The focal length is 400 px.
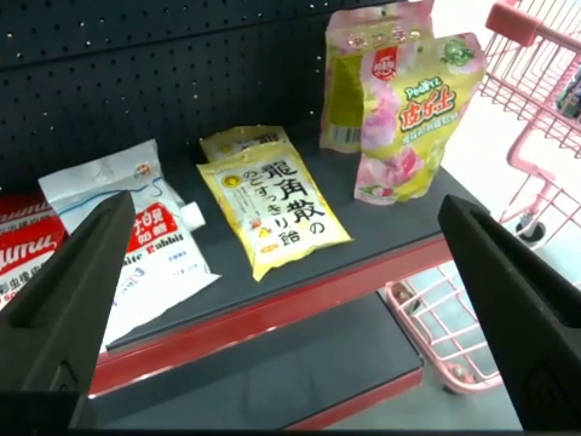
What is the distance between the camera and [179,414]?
0.70m

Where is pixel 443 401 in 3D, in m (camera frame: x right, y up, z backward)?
(0.333, -0.401, -0.885)

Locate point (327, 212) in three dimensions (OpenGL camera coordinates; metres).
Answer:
(0.046, 0.006, -0.514)

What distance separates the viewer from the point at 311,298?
1.555 feet

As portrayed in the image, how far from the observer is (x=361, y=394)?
769 millimetres

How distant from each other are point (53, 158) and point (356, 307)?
0.66 meters

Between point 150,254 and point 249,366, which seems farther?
point 249,366

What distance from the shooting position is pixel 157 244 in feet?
1.42

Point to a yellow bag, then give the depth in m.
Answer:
(272, 207), 0.493 m

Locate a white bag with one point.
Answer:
(134, 224)

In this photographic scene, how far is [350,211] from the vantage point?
539 millimetres

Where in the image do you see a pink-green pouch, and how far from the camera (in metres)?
[404, 103], 0.465 metres

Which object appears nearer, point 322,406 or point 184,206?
point 184,206

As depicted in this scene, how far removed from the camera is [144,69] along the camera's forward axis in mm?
497

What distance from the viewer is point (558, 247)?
1.27 metres

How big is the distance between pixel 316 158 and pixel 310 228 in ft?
0.51

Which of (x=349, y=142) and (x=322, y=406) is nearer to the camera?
(x=349, y=142)

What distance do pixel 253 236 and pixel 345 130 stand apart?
0.23 meters

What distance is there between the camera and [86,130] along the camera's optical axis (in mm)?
513

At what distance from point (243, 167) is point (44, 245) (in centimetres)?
26.0
